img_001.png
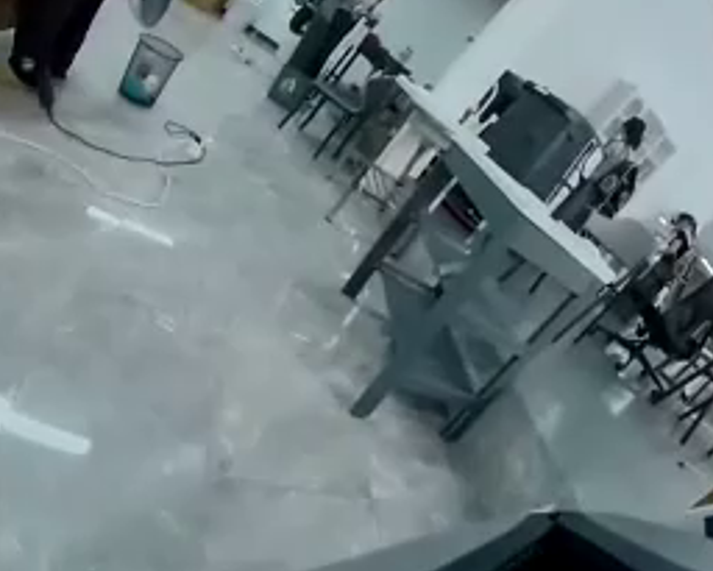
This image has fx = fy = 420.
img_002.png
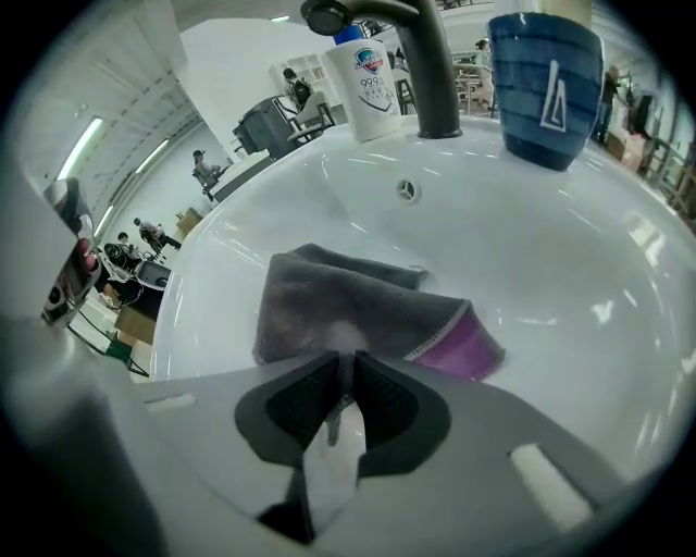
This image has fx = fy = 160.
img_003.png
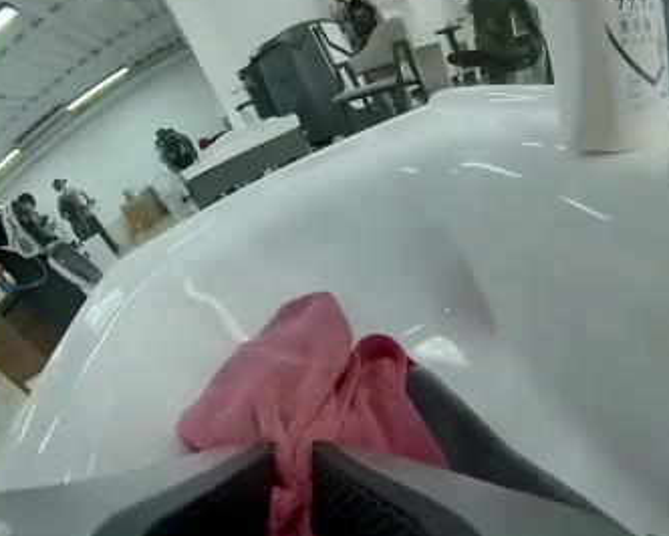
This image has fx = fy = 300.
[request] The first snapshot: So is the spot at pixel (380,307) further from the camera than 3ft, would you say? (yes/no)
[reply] yes
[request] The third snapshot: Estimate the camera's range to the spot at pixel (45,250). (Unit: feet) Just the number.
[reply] 5.1
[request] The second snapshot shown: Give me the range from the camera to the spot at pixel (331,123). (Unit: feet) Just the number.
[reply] 4.4
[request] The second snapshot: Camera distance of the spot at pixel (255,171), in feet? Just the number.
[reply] 2.6
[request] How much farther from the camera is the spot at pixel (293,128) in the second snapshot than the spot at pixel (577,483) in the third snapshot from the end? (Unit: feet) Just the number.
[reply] 3.1
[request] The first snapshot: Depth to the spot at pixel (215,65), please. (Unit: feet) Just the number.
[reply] 11.7
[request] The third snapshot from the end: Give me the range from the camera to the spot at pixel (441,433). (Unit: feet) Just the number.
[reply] 4.6
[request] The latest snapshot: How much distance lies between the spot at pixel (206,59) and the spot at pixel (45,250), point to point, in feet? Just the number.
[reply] 7.2
